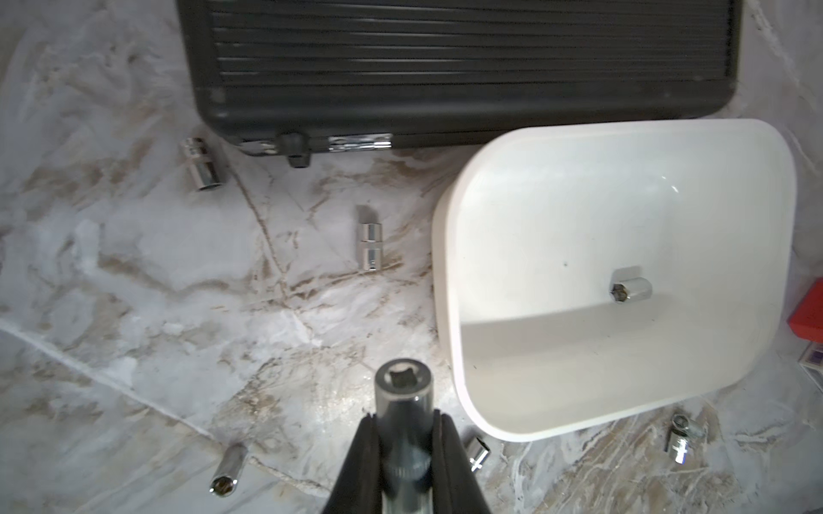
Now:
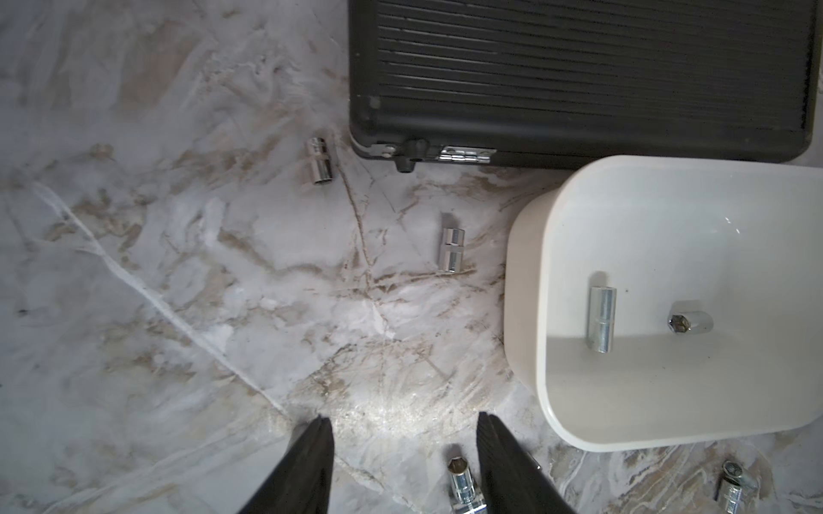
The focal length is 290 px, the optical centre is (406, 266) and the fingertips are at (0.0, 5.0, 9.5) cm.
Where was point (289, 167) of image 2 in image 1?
[170, 174]
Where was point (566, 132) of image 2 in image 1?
[462, 107]
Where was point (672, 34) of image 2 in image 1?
out of view
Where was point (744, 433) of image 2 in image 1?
[686, 396]
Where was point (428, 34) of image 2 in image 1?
[273, 3]
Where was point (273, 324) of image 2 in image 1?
[183, 349]
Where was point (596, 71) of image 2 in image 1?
[488, 31]
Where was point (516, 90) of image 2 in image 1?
[395, 63]
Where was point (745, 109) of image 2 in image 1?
[663, 60]
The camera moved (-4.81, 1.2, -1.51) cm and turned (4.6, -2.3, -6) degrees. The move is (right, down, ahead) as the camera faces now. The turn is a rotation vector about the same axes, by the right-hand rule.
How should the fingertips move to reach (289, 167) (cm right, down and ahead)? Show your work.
In image 1: (170, 174)
Lens distortion: small
Corrected for the turn = (170, 174) rotated by (-4.6, 2.3, 6) degrees = (203, 179)
Shift in x = 203 - 289 = -86 px
Pixels from centre = 203 - 406 = -203 px
Depth = (focal length * move right - pixels from centre * move ahead) / shift = (290 * (-4.81) - (-203) * (-1.51)) / (-86) = (-1394.9 - 306.53) / (-86) = -1701.43 / (-86) = 19.8 cm
Right of the camera: about -8.0 cm
Down from the camera: about -6.4 cm
Offset = (right, down, depth) - fingertips = (-8.0, -6.4, 19.8) - (0.0, 5.0, 9.5) = (-8.0, -11.4, 10.3) cm
If I closed now, would that point be between the fingertips? no
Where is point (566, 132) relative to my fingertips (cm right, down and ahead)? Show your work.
In image 1: (462, 107)
Lens distortion: small
Corrected for the turn = (462, 107) rotated by (-4.6, 2.3, 6) degrees = (486, 142)
Shift in x = 486 - 566 = -80 px
Pixels from centre = 486 - 406 = 80 px
Depth = (focal length * move right - pixels from centre * move ahead) / shift = (290 * (-4.81) - 80 * (-1.51)) / (-80) = (-1394.9 - (-120.8)) / (-80) = -1274.1 / (-80) = 15.9 cm
Right of the camera: about 8.8 cm
Down from the camera: about -6.9 cm
Offset = (right, down, depth) - fingertips = (8.8, -6.9, 15.9) - (0.0, 5.0, 9.5) = (8.8, -11.9, 6.4) cm
If I closed now, would that point be between the fingertips? no
